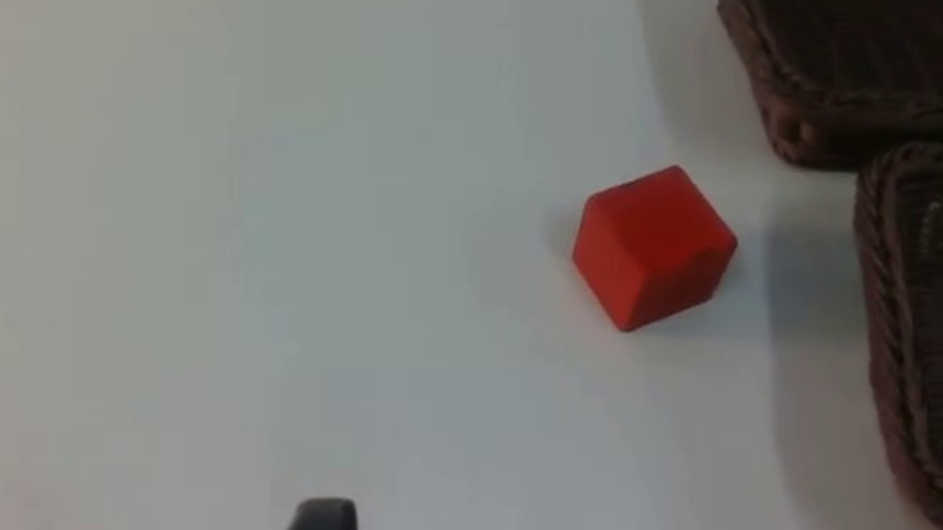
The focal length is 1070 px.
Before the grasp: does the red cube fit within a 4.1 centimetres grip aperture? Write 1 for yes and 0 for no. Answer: 0
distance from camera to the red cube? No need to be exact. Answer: Measured from the camera, the red cube is 47 centimetres away.
